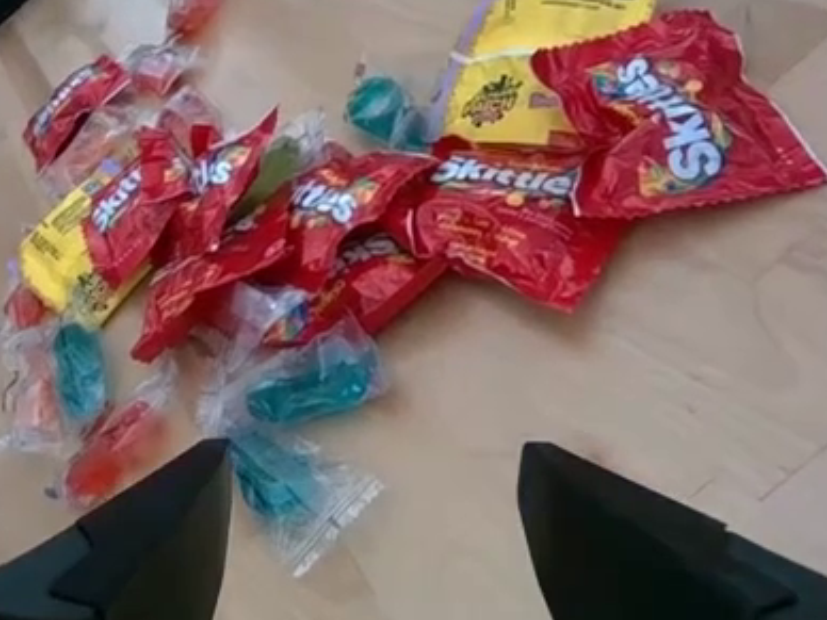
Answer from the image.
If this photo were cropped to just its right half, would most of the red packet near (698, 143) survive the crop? Yes
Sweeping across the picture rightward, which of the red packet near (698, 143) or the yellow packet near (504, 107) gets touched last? The red packet
